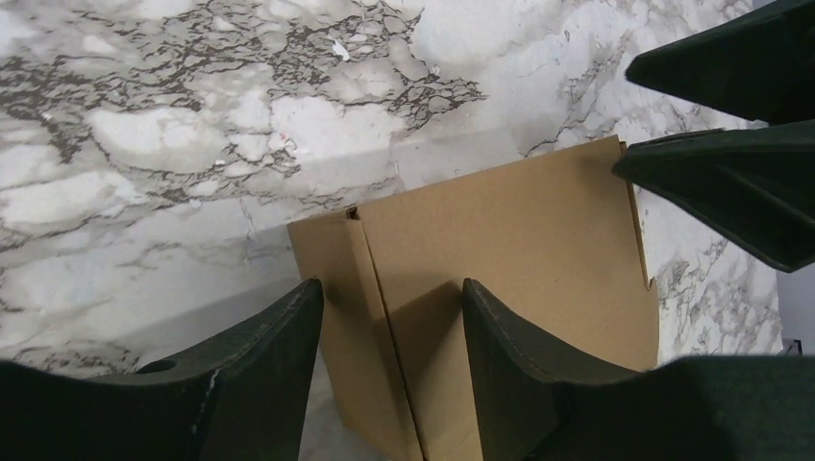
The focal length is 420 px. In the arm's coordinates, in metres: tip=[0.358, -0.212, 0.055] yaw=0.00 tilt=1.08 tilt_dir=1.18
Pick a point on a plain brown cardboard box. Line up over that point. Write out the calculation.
Plain brown cardboard box: pixel (525, 226)
Spot straight below the gripper: (391, 287)
Error right in the picture ≈ 0.058 m
Error up in the picture ≈ 0.025 m
Picture right, in the arm's axes = (cos(yaw), sin(yaw)) = (cos(0.00), sin(0.00)) = (1.000, 0.000)
Picture up, in the arm's axes = (-sin(yaw), cos(yaw)) = (0.000, 1.000)
Move = error right × picture right + error up × picture up = 0.058 × (1.000, 0.000) + 0.025 × (0.000, 1.000) = (0.058, 0.025) m
New position = tip + move = (0.358, -0.212) + (0.058, 0.025) = (0.416, -0.187) m
Length of the move = √(0.058² + 0.025²) = 0.063 m
Lined up to begin with (within 0.02 m)? 0.063 ≥ 0.02, so no
